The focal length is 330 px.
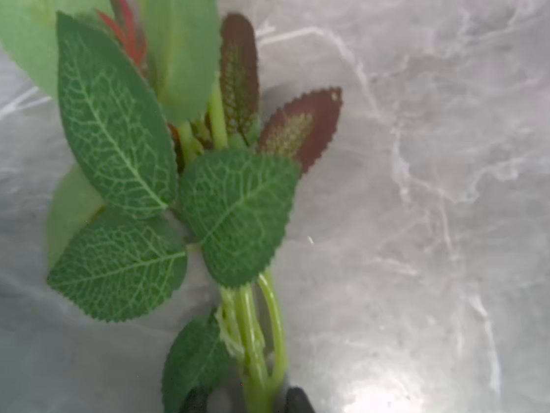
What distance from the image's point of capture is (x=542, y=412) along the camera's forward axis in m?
0.103

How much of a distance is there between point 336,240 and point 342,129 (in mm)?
33

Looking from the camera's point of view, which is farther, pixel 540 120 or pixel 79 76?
pixel 540 120

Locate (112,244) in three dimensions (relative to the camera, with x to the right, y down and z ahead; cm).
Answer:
(-4.4, 1.0, 8.6)

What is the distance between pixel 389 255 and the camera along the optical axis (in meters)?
0.104

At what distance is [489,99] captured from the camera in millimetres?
113

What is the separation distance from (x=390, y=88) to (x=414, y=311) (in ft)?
0.215

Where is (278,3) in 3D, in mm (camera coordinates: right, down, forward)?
(1, -61, 110)

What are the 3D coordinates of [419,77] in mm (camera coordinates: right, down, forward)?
(45, -38, 111)

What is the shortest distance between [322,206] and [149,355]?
2.61 inches

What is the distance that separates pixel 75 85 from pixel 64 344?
68mm

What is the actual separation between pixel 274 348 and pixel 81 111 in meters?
0.079

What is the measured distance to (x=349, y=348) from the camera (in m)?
0.099

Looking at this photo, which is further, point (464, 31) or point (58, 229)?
point (464, 31)

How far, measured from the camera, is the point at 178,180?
7.9cm

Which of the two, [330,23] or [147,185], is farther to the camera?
[330,23]

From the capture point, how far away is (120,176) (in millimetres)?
81

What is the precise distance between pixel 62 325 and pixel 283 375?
67mm

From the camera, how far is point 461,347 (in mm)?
103

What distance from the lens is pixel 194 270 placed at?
97mm

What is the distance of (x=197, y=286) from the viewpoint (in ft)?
0.318
